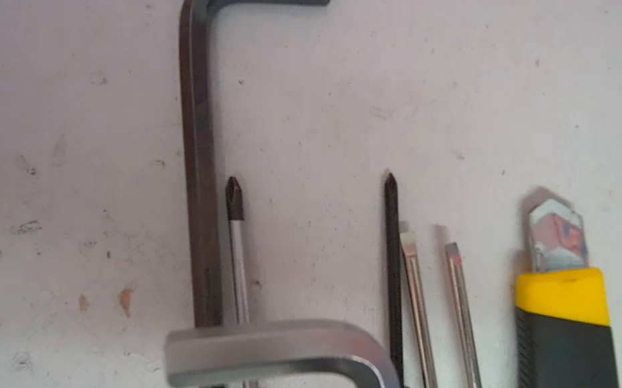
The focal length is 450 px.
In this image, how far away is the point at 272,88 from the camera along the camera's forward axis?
151 millimetres

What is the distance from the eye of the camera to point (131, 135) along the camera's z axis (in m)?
0.150

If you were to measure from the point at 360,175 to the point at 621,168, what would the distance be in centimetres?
9.4

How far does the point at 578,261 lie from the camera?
13.9 centimetres

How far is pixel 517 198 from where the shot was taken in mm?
150

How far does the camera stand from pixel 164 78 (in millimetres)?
151

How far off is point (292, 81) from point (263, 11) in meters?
0.022

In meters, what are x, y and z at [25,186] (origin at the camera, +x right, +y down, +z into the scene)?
(-0.085, -0.001, 0.150)

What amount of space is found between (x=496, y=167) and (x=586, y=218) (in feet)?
0.125

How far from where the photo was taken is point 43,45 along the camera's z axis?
152mm

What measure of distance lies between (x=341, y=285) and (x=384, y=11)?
8.5cm

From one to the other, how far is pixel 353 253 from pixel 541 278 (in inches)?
2.46

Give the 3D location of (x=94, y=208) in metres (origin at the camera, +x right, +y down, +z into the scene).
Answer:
(-0.066, 0.005, 0.149)

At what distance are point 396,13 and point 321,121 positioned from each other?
4.1 centimetres

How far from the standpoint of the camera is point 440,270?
0.486ft

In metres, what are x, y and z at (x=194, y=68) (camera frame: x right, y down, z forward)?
(-0.033, -0.034, 0.144)

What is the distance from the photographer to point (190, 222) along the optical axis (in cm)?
14.3

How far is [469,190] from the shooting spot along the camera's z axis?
149 mm
